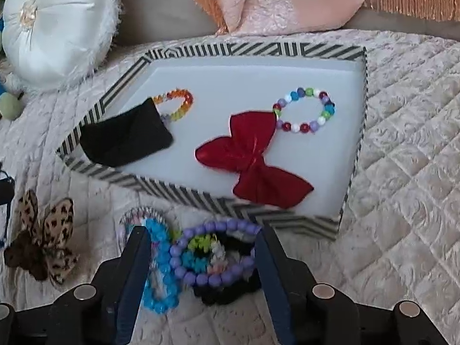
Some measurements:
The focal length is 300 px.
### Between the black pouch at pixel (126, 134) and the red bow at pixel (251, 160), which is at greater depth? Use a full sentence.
For the black pouch at pixel (126, 134) versus the red bow at pixel (251, 160), the deeper object is the black pouch.

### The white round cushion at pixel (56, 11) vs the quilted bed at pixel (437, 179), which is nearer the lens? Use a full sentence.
In the comparison between the white round cushion at pixel (56, 11) and the quilted bed at pixel (437, 179), the closer to the camera is the quilted bed.

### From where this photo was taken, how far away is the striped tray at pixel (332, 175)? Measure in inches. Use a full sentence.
Looking through the camera, the striped tray at pixel (332, 175) is about 9.2 inches away.

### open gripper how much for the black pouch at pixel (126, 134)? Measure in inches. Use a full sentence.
The width across the black pouch at pixel (126, 134) works out to 2.2 inches.

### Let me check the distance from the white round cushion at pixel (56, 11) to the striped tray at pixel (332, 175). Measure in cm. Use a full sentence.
The real-world distance between the white round cushion at pixel (56, 11) and the striped tray at pixel (332, 175) is approximately 55.6 centimeters.

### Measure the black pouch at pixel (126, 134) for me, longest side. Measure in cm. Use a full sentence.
The longest visible dimension of the black pouch at pixel (126, 134) is 9.7 centimeters.

